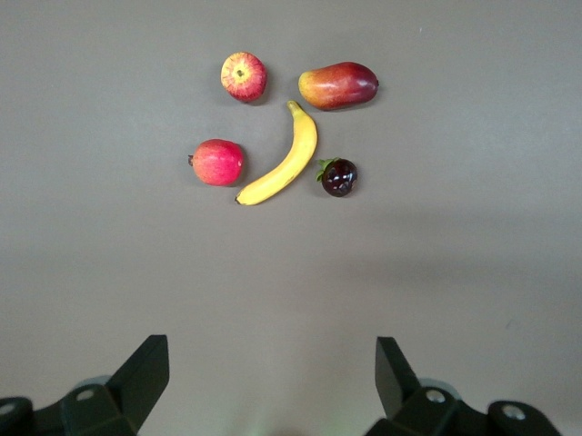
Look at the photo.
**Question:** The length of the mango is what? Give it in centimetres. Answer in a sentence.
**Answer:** Along its longest axis, the mango measures 11.6 cm.

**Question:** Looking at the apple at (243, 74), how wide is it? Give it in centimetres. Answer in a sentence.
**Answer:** The span of the apple at (243, 74) from edge to edge is 7.2 cm.

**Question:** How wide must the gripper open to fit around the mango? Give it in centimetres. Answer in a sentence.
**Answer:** In reality, the mango is 6.4 cm wide.

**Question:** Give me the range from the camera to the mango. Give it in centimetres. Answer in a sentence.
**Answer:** In camera coordinates, the mango has a depth of 52.7 cm.

